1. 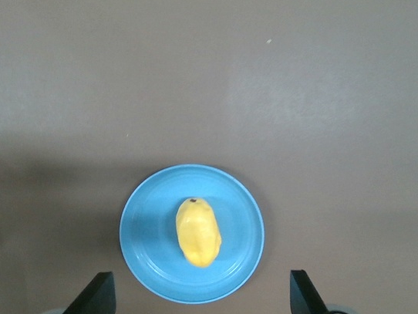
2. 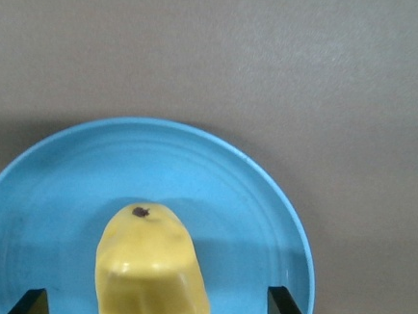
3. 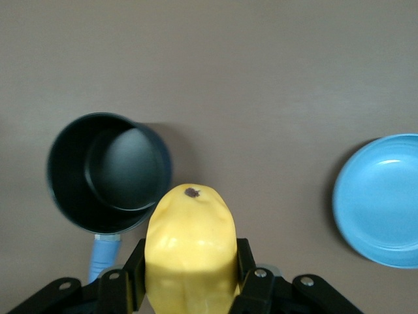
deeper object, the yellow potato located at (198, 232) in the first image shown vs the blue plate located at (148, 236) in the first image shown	the blue plate
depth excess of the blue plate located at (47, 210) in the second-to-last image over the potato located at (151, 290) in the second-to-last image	5 cm
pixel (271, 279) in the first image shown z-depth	42 cm
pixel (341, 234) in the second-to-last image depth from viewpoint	23 cm
